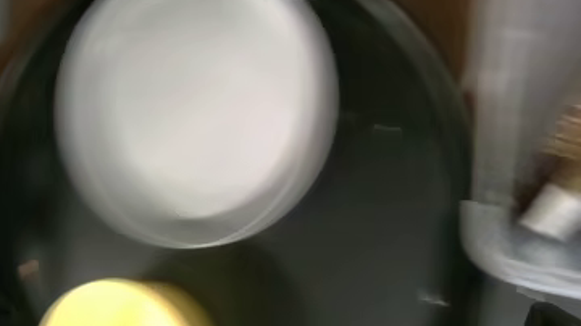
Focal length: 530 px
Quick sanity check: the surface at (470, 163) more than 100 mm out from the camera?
yes
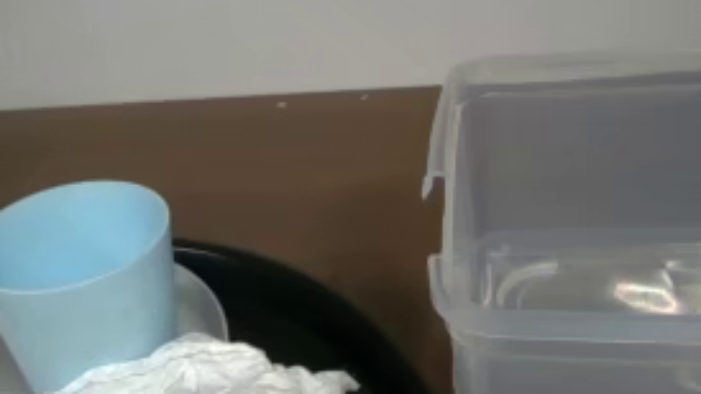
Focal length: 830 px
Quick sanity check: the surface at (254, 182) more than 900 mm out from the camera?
no
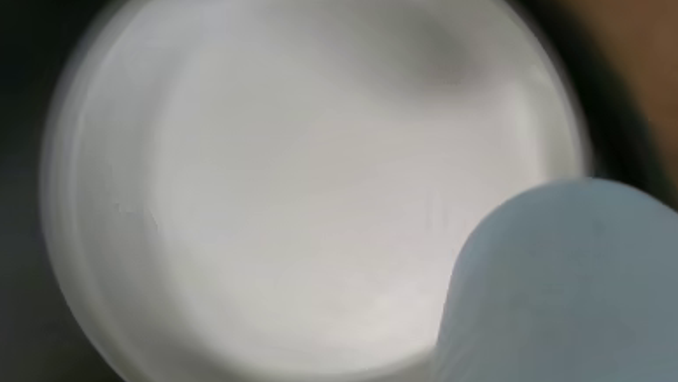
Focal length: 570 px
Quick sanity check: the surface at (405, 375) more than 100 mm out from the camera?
yes
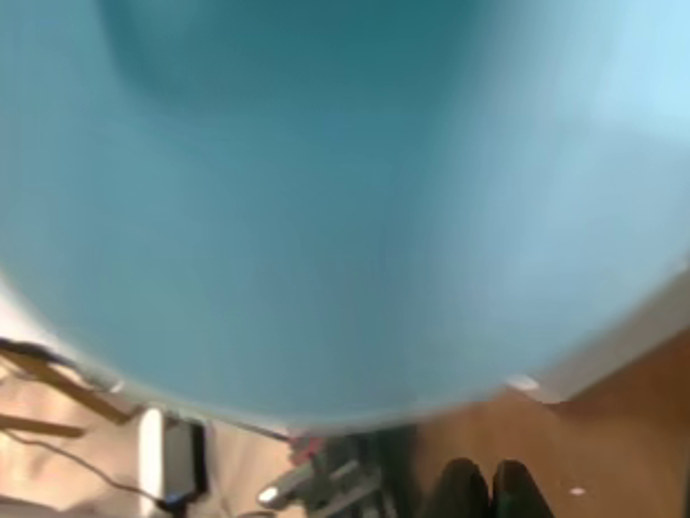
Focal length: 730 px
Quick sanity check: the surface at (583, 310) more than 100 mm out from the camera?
no
